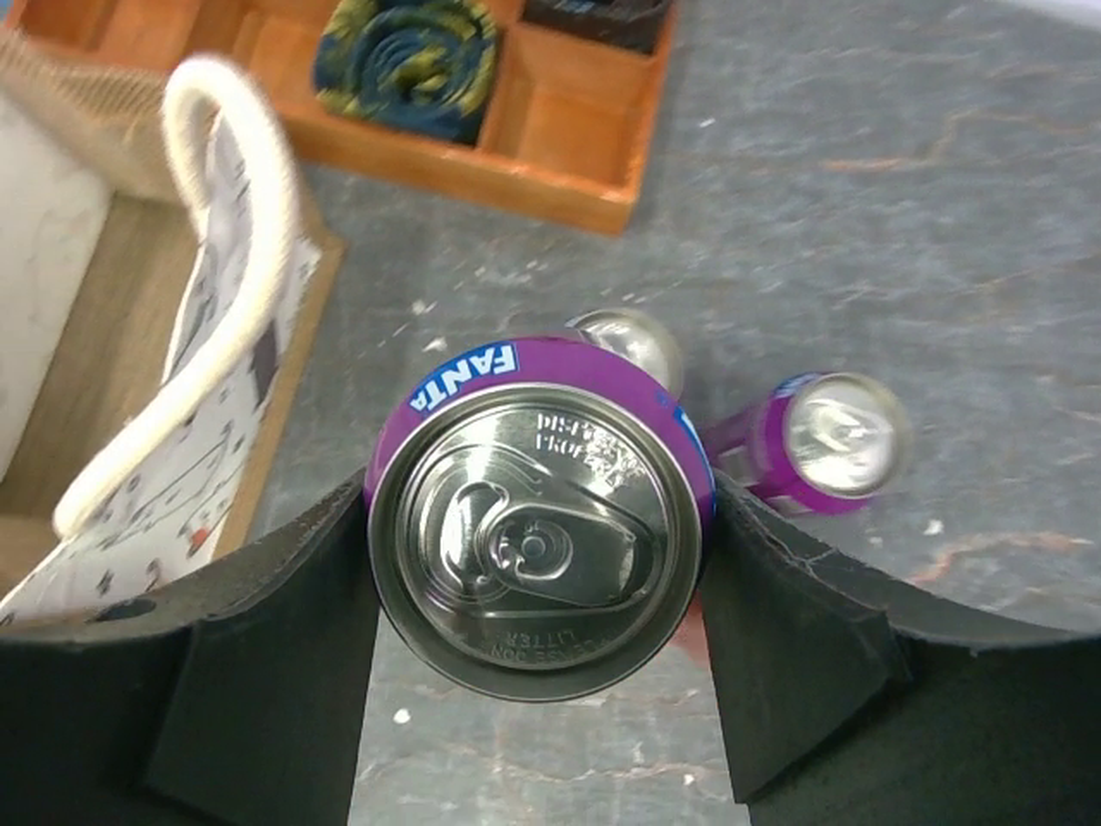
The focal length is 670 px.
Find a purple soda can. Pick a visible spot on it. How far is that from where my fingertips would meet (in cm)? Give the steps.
Where the fingertips would meet: at (542, 491), depth ≈ 14.9 cm
Purple soda can: at (823, 443), depth ≈ 28.0 cm
Forward = object depth − fingertip depth = 28.0 − 14.9 = 13.1 cm
Right of the fingertips ≈ 11.6 cm
Down from the fingertips ≈ -0.5 cm
Total distance = √(forward² + right² + down²) = √(13.1² + 11.6² + (-0.5)²) = 17.5 cm
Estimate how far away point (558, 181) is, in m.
0.360
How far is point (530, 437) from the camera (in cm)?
11.0
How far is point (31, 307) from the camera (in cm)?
34.2
